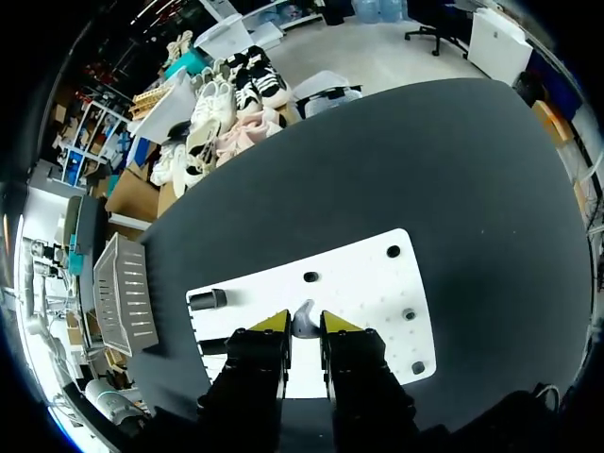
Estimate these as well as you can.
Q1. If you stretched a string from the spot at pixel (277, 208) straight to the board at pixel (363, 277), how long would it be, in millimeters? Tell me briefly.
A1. Somewhere around 122 millimetres.

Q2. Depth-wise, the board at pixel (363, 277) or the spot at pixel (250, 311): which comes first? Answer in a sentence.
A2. The board at pixel (363, 277) is in front.

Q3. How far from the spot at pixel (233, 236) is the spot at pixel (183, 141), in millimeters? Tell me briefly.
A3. 700 millimetres

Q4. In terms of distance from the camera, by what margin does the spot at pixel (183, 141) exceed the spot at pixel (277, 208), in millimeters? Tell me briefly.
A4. Around 415 millimetres deeper.

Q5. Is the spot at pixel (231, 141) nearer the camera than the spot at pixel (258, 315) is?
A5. no

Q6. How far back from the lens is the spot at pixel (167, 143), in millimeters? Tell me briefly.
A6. 677 millimetres or so.

